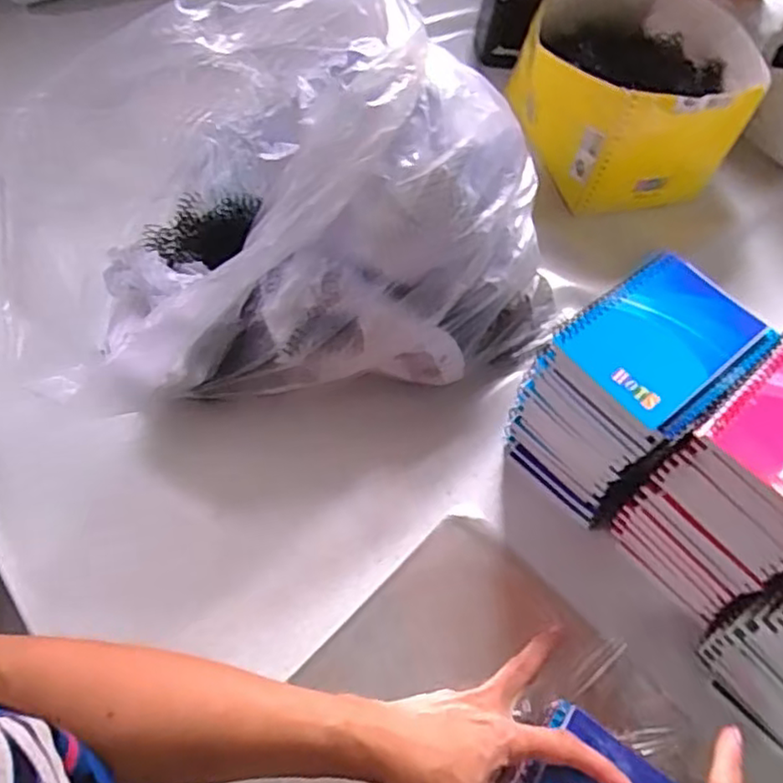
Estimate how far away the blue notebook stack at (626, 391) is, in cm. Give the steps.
Endpoints: (718, 287), (532, 478)
Real size ≈ 20.0 cm
Size in pixels = √((718 − 532)² + (478 − 287)²) = 267 px
Focal length ≈ 650 px
Distance = focal length × real size / size in pixels = 650 × 20.0 / 267 = 48.7 cm
